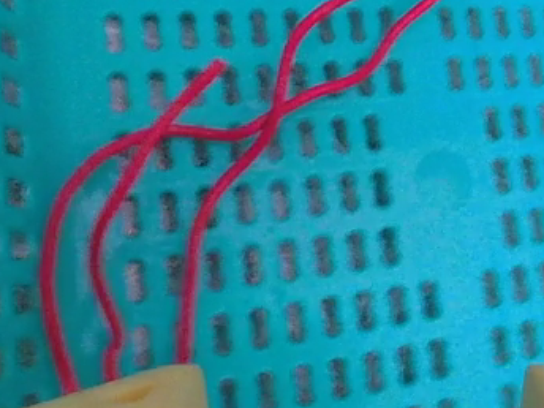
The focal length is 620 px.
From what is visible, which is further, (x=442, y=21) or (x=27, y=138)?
(x=442, y=21)

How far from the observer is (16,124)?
5.80 inches

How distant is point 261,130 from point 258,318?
0.157 ft

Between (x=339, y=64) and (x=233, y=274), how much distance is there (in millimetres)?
66

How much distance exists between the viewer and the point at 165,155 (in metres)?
0.156

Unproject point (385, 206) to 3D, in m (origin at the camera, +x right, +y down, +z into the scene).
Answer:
(0.032, 0.001, 0.175)

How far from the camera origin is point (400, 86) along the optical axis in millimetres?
182

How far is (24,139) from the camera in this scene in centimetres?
14.9

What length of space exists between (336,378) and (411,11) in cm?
10.8

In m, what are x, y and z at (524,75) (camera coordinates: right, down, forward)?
(0.084, -0.043, 0.197)

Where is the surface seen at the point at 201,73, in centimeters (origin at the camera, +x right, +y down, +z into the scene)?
(-1.8, -3.4, 16.1)

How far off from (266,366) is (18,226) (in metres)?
0.066

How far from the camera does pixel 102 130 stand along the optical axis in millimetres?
152

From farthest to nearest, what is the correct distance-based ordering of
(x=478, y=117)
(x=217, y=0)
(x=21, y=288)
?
(x=478, y=117), (x=217, y=0), (x=21, y=288)

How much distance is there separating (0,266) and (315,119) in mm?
84

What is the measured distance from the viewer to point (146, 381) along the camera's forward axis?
0.088 meters

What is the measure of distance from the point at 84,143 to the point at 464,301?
112 millimetres

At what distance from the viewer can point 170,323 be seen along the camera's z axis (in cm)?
15.1

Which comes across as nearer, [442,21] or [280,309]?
[280,309]

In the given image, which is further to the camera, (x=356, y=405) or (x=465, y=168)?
(x=465, y=168)

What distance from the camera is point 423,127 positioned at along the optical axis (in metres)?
0.182

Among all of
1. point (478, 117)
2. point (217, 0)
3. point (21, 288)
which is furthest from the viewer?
point (478, 117)

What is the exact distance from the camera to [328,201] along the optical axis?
0.169 m
